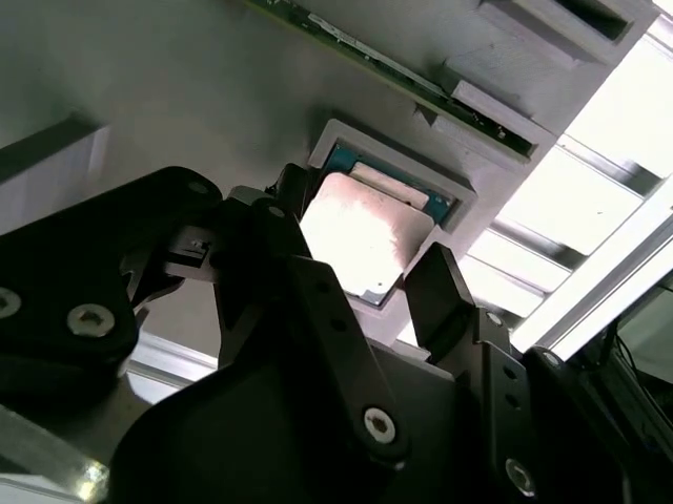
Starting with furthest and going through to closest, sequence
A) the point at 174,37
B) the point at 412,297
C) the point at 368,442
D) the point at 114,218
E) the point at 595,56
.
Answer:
the point at 412,297, the point at 174,37, the point at 595,56, the point at 114,218, the point at 368,442

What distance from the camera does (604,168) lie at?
0.157 m

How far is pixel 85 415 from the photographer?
6.1 centimetres

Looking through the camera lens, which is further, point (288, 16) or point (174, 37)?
point (174, 37)

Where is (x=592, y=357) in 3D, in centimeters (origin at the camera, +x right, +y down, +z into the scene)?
(57.8, 24.5, 92.6)

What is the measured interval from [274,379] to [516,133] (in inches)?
3.98

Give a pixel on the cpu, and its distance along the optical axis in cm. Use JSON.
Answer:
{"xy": [363, 236], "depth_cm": 14.9}

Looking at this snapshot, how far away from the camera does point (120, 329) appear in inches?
2.62

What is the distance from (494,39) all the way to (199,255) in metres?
0.110

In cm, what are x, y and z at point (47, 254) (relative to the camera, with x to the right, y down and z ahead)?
(-5.1, 0.1, 7.3)

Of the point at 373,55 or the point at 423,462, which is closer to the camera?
the point at 423,462

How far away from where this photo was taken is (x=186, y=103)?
141mm

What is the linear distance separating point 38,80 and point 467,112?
14.0 cm

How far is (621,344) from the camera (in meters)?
1.100

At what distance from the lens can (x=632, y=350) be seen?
114.9 centimetres

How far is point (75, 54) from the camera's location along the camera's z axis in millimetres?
133

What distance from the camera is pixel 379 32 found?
12.8cm

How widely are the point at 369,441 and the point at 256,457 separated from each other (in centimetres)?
1.7
